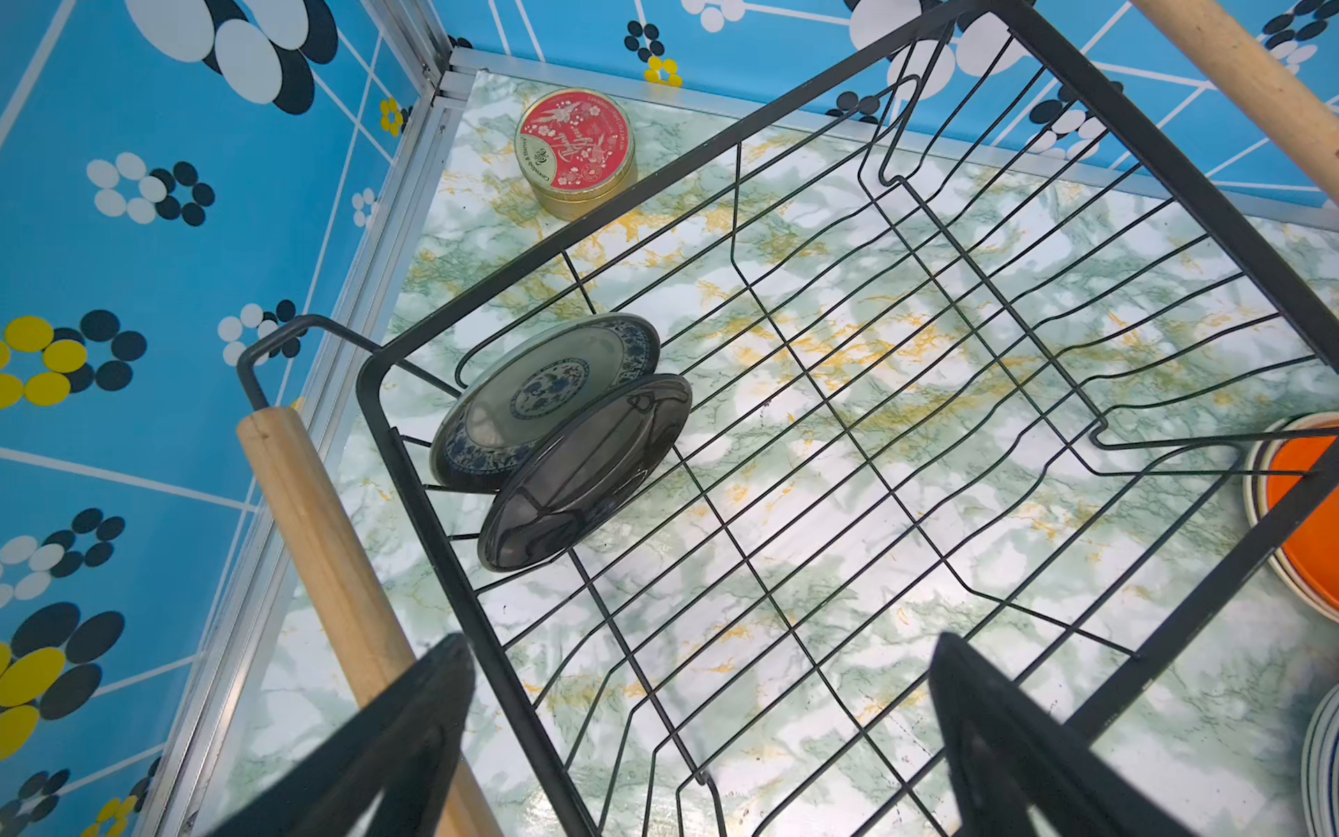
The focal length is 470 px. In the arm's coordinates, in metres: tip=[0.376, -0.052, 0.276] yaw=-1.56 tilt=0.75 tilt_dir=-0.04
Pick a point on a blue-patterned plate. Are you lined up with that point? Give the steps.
Blue-patterned plate: pixel (535, 399)
Spot straight below the gripper: (677, 568)
Gap right in the image ≈ -0.090 m
Gap up in the image ≈ 0.099 m
Image right, in the arm's axes = (cos(yaw), sin(yaw)) = (cos(-1.56), sin(-1.56)) = (0.011, -1.000)
Image up, in the arm's axes = (-sin(yaw), cos(yaw)) = (1.000, 0.011)
Move = gap right × image right + gap up × image up = -0.090 × (0.011, -1.000) + 0.099 × (1.000, 0.011) = (0.098, 0.091) m
Target = tip + move = (0.376, -0.052) + (0.098, 0.091) = (0.474, 0.039) m
Length of the move = √(0.098² + 0.091²) = 0.134 m
Lined up (within 0.02 m)? 0.134 ≥ 0.02, so no
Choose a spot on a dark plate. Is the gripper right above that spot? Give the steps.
Dark plate: pixel (586, 470)
Spot straight below the gripper: (677, 568)
Gap right in the image ≈ -0.057 m
Gap up in the image ≈ 0.059 m
Image right, in the arm's axes = (cos(yaw), sin(yaw)) = (cos(-1.56), sin(-1.56)) = (0.011, -1.000)
Image up, in the arm's axes = (-sin(yaw), cos(yaw)) = (1.000, 0.011)
Move = gap right × image right + gap up × image up = -0.057 × (0.011, -1.000) + 0.059 × (1.000, 0.011) = (0.058, 0.058) m
Target = tip + move = (0.376, -0.052) + (0.058, 0.058) = (0.434, 0.006) m
Length of the move = √(0.058² + 0.058²) = 0.082 m
Lined up (within 0.02 m)? 0.082 ≥ 0.02, so no
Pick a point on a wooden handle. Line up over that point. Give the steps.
Wooden handle: pixel (319, 543)
Spot straight below the gripper: (677, 568)
Gap right in the image ≈ -0.126 m
Gap up in the image ≈ 0.020 m
Image right, in the arm's axes = (cos(yaw), sin(yaw)) = (cos(-1.56), sin(-1.56)) = (0.011, -1.000)
Image up, in the arm's axes = (-sin(yaw), cos(yaw)) = (1.000, 0.011)
Move = gap right × image right + gap up × image up = -0.126 × (0.011, -1.000) + 0.020 × (1.000, 0.011) = (0.019, 0.126) m
Target = tip + move = (0.376, -0.052) + (0.019, 0.126) = (0.395, 0.074) m
Length of the move = √(0.019² + 0.126²) = 0.127 m
Lined up to begin with (within 0.02 m)? 0.127 ≥ 0.02, so no
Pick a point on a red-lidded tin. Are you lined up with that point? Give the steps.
Red-lidded tin: pixel (576, 148)
Spot straight below the gripper: (677, 568)
Gap right in the image ≈ -0.088 m
Gap up in the image ≈ 0.310 m
Image right, in the arm's axes = (cos(yaw), sin(yaw)) = (cos(-1.56), sin(-1.56)) = (0.011, -1.000)
Image up, in the arm's axes = (-sin(yaw), cos(yaw)) = (1.000, 0.011)
Move = gap right × image right + gap up × image up = -0.088 × (0.011, -1.000) + 0.310 × (1.000, 0.011) = (0.309, 0.091) m
Target = tip + move = (0.376, -0.052) + (0.309, 0.091) = (0.685, 0.039) m
Length of the move = √(0.309² + 0.091²) = 0.322 m
Lined up (within 0.02 m)? 0.322 ≥ 0.02, so no
